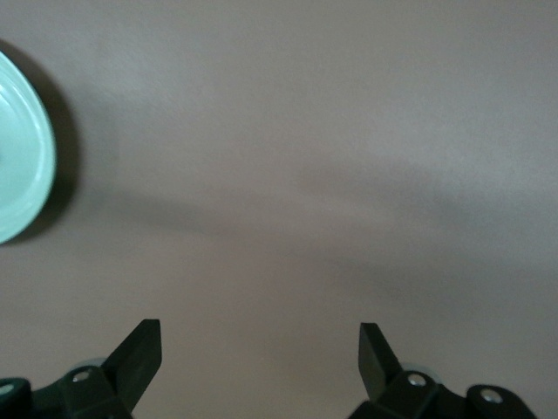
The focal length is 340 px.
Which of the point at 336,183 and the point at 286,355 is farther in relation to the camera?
the point at 286,355

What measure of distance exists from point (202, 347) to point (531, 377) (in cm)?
36.7

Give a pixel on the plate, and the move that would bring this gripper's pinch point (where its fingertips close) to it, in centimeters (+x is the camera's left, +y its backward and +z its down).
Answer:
(22,174), offset (23.2, -14.8, -9.9)

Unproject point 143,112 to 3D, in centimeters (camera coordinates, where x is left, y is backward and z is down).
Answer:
(12.7, -30.8, -9.2)

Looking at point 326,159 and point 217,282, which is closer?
point 326,159

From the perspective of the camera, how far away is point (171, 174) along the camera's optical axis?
12.62 inches

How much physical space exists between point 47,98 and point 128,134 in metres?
0.077

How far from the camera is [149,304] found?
35.0 cm

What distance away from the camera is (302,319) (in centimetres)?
35.7

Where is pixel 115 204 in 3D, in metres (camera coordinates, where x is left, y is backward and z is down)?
(0.161, -0.326, -0.008)

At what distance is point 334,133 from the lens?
0.314 metres

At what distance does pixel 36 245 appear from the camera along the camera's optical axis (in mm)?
333

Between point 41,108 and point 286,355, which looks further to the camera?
point 286,355

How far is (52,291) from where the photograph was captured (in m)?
0.345

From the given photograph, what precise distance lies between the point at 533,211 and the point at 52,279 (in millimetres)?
489

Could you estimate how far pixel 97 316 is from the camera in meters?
0.352

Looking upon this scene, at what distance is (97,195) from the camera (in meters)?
0.323

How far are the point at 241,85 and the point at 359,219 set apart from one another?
0.169 meters
